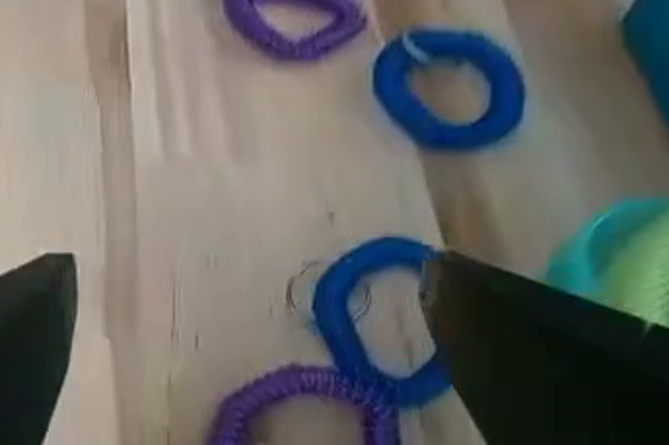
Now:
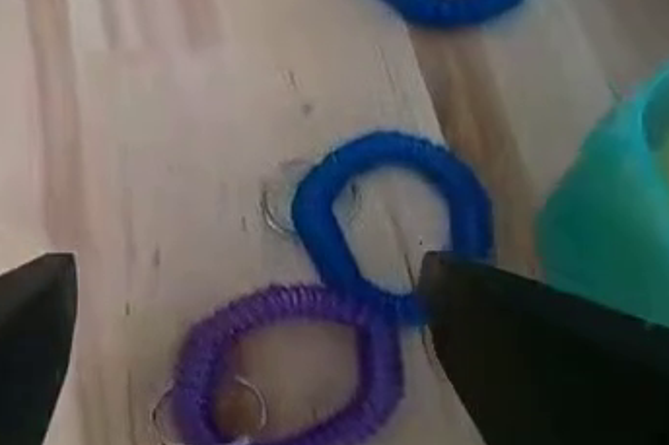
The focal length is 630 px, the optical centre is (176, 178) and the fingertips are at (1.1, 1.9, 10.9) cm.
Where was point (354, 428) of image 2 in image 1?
out of view
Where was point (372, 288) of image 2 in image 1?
[377, 373]
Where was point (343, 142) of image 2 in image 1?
[358, 246]
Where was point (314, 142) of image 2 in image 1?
[334, 245]
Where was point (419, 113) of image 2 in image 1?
[423, 224]
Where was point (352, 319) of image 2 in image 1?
[360, 398]
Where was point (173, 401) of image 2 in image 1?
out of view
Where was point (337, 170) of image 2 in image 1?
[352, 269]
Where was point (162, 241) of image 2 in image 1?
[202, 326]
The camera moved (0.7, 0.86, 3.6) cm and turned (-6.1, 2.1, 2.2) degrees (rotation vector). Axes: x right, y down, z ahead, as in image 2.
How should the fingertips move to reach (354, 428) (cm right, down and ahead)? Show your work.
Match in image 1: out of view, so can't triangulate
Depth by eye ≈ 14.1 cm
Right of the camera = (x - centre x) · depth / focal length = (354 - 176) · 14.1 / 630 = 4.0 cm
Down from the camera = (y - centre y) · depth / focal length = (428 - 178) · 14.1 / 630 = 5.6 cm
From the fingertips = (right, down, depth) - fingertips = (4.0, 5.6, 14.1) - (1.1, 1.9, 10.9) = (2.9, 3.7, 3.2) cm
Would closing now pinch that exact spot? no
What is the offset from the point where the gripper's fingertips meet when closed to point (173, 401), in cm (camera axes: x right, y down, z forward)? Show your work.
Match in image 1: out of view, so can't triangulate
Depth by eye ≈ 15.0 cm
Right of the camera = (x - centre x) · depth / focal length = (173 - 176) · 15.0 / 630 = -0.1 cm
Down from the camera = (y - centre y) · depth / focal length = (401 - 178) · 15.0 / 630 = 5.3 cm
From the fingertips = (right, down, depth) - fingertips = (-0.1, 5.3, 15.0) - (1.1, 1.9, 10.9) = (-1.2, 3.4, 4.1) cm
Would closing now pinch that exact spot? no
